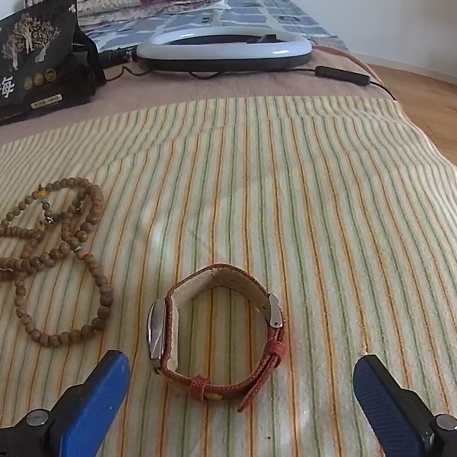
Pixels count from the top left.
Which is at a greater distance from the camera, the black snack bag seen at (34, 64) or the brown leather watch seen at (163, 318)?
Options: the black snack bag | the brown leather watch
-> the black snack bag
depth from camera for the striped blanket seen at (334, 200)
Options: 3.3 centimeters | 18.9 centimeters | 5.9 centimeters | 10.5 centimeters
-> 18.9 centimeters
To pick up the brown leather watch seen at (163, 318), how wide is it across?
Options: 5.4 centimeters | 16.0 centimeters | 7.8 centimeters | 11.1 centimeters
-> 5.4 centimeters
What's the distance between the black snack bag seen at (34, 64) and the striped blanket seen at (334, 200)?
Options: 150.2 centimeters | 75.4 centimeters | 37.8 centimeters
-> 37.8 centimeters
